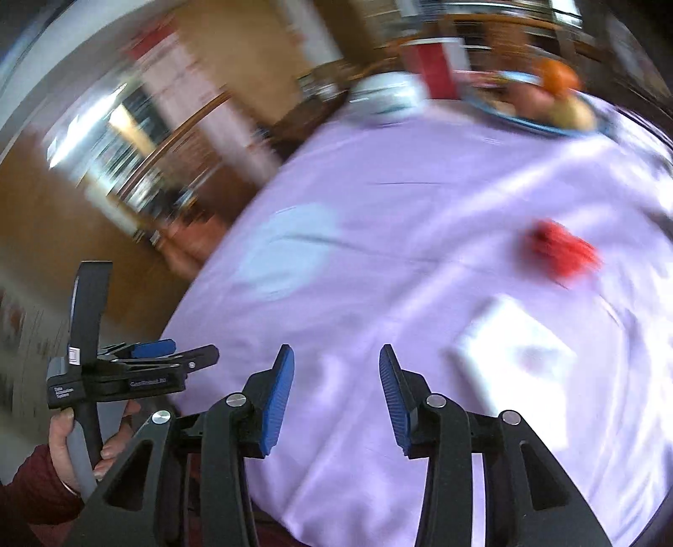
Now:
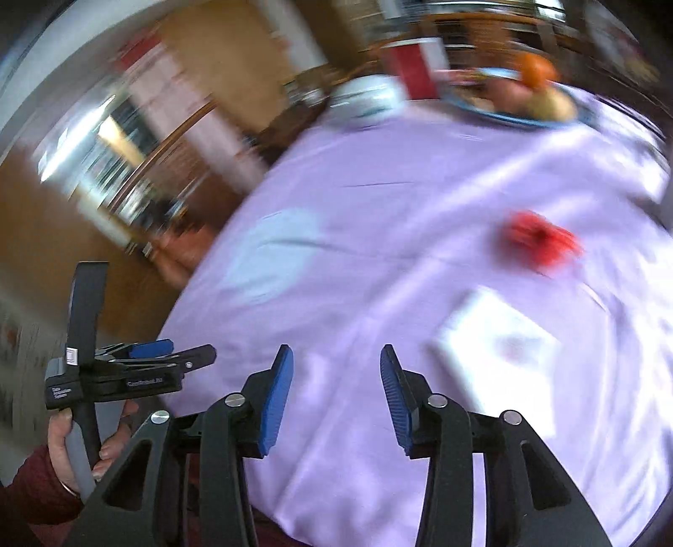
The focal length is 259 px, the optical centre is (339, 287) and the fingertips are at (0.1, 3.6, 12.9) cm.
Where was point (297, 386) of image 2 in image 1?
[310, 388]
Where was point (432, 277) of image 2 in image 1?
[455, 283]
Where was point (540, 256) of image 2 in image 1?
[560, 266]
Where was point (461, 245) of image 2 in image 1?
[484, 251]
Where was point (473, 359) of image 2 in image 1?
[492, 368]
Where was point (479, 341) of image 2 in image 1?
[499, 350]
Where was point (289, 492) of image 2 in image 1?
[299, 496]
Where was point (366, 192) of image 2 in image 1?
[385, 191]
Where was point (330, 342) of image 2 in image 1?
[346, 344]
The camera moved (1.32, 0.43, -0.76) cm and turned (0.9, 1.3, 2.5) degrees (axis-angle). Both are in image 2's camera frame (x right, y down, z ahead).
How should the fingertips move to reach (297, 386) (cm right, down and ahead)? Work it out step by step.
In image 1: (310, 388)
Lens distortion: too large to triangulate
Depth ≈ 23.6 cm
Right of the camera ≈ -4.0 cm
Down from the camera ≈ 9.6 cm
From the fingertips = (right, down, depth) − fingertips = (-4.0, 9.6, 23.6) − (0.1, 3.6, 12.9) = (-4.1, 6.0, 10.7) cm
Between the fingers? no
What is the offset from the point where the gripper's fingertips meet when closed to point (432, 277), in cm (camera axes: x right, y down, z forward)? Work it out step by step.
In image 1: (455, 283)
Lens distortion: too large to triangulate
Depth ≈ 23.8 cm
Right of the camera ≈ 9.0 cm
Down from the camera ≈ -0.9 cm
From the fingertips = (right, down, depth) − fingertips = (9.0, -0.9, 23.8) − (0.1, 3.6, 12.9) = (8.9, -4.5, 10.9) cm
Between the fingers? no
